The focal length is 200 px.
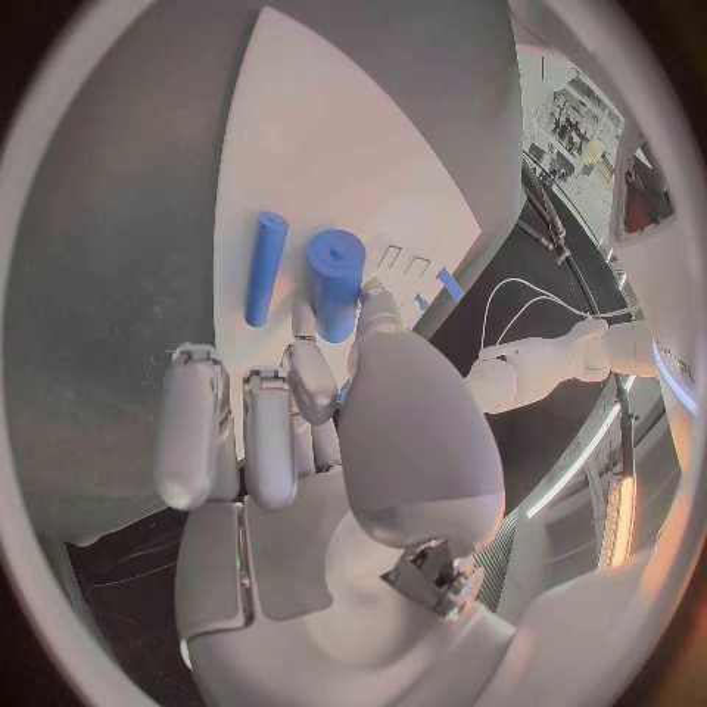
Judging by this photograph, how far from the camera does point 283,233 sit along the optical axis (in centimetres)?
7.8

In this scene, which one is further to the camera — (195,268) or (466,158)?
(466,158)

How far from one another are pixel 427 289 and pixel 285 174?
10.54 inches

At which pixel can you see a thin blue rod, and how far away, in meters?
[265,265], 0.083 meters

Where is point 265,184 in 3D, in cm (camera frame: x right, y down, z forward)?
(-3.6, -5.9, 7.1)

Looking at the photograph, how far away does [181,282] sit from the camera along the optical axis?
74mm

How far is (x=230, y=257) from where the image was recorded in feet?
0.27

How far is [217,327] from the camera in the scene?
0.10 metres

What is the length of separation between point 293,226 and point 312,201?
1.5cm

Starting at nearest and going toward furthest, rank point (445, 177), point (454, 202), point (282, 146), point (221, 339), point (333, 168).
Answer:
point (282, 146)
point (333, 168)
point (221, 339)
point (445, 177)
point (454, 202)

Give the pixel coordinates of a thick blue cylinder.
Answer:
(335, 285)

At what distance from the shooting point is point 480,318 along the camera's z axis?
62.8cm

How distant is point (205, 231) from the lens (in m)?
0.07

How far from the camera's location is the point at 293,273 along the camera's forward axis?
11.6 centimetres

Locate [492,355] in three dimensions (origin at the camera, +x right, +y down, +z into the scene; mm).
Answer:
(305, 6, 347)

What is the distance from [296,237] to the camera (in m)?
0.10

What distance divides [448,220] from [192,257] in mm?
239

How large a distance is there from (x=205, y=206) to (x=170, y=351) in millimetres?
73

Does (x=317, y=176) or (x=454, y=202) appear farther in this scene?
(x=454, y=202)
